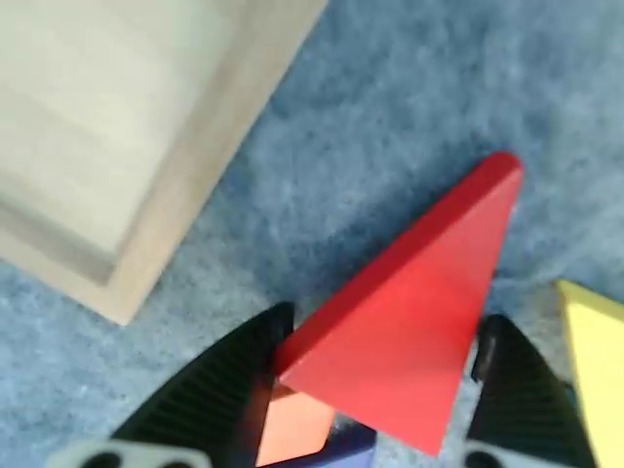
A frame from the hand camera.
Is the gap between the camera and the spot at (576, 144) smaller than 100 mm? (Y/N)
Y

Work out how far the spot at (509, 219) is from the camera's viewpoint.
roughly 74 mm

Estimate the true distance between the spot at (605, 335) and the spot at (519, 214).
roughly 32 mm

Looking at this photo, what's the depth of the spot at (529, 254)?
roughly 76 mm

Estimate how far the spot at (303, 264) lies from the spot at (576, 144) in the physical scene.
roughly 52 mm

what's the real distance the spot at (470, 181) to the spot at (509, 219)
roughly 10 mm

Is distance camera to the spot at (470, 181) smaller than 100 mm? (Y/N)
Y

